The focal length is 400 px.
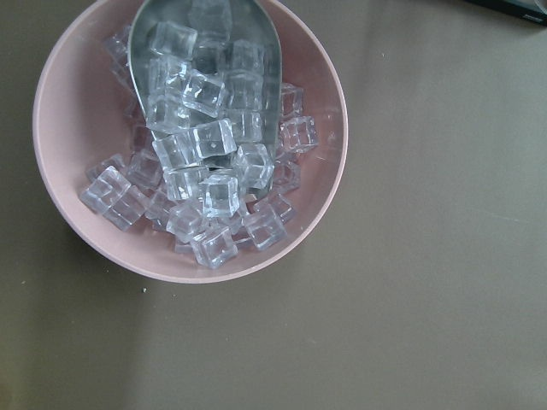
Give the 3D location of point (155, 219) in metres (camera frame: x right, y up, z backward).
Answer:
(-0.089, -0.012, -0.298)

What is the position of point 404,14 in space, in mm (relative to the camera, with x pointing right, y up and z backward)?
(123, 179, -373)

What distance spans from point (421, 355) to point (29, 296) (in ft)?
1.167

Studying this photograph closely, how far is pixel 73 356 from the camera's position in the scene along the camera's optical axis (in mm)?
336

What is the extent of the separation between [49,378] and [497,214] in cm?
43.5

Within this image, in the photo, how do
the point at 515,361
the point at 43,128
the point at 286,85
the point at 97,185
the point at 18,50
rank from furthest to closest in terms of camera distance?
1. the point at 515,361
2. the point at 18,50
3. the point at 286,85
4. the point at 97,185
5. the point at 43,128

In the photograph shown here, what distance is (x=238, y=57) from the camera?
263 mm

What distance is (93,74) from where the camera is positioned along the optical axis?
280 mm

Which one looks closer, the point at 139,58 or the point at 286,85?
the point at 139,58

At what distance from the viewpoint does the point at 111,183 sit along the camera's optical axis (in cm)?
27.7

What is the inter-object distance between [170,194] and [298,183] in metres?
0.102

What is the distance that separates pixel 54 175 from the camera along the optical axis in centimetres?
25.0

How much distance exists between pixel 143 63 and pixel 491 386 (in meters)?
0.423

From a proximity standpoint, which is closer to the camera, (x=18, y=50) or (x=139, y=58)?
(x=139, y=58)

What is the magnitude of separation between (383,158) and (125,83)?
0.760ft

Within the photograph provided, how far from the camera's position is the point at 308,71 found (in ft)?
0.936

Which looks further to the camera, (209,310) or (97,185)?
(209,310)

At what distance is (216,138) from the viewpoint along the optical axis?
0.260 meters

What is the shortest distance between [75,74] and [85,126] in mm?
39

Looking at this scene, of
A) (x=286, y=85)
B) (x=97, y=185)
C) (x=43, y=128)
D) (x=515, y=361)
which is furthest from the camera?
(x=515, y=361)

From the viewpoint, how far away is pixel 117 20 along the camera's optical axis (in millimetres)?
264

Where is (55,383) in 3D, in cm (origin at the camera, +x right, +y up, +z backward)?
(-18.6, -15.3, -33.4)

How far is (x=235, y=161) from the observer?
26.9 cm
